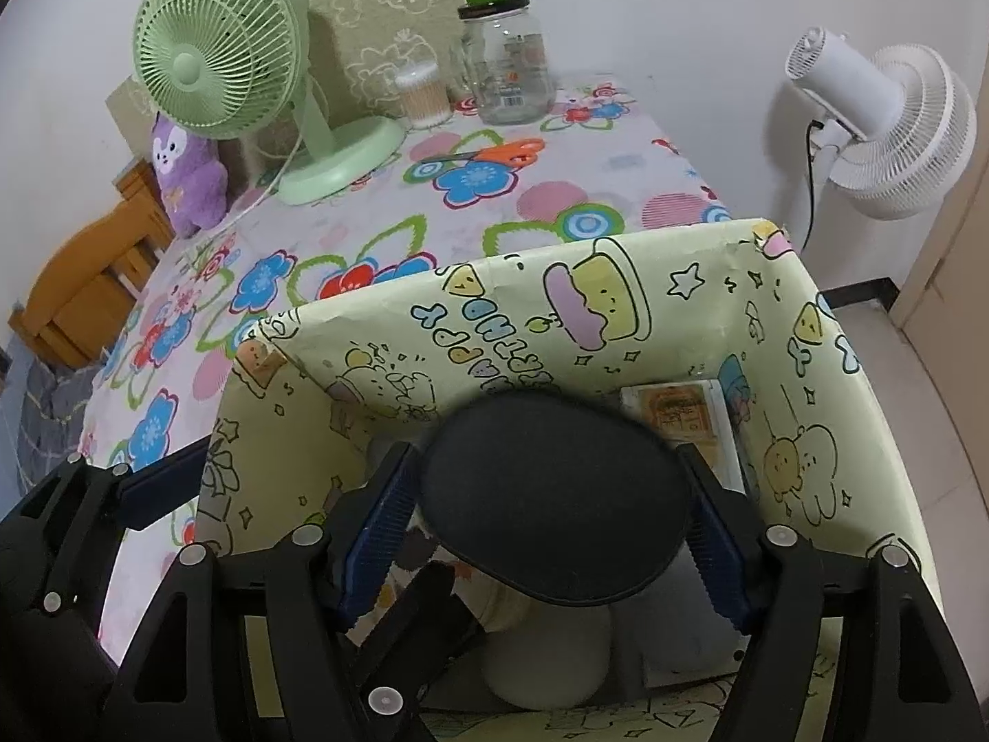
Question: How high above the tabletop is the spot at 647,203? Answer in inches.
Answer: 0.0in

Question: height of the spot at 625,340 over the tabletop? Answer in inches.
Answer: 2.3in

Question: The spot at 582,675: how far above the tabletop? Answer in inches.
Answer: 0.9in

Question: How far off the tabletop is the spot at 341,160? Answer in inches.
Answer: 0.8in

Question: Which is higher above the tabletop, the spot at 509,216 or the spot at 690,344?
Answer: The spot at 690,344

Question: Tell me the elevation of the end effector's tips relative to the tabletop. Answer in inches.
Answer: 2.4in

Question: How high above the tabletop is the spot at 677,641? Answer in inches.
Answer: 1.2in

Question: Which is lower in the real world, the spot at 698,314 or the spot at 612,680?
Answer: The spot at 612,680

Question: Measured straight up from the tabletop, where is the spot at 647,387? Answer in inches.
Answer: 1.2in

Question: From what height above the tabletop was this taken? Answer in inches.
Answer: 7.3in

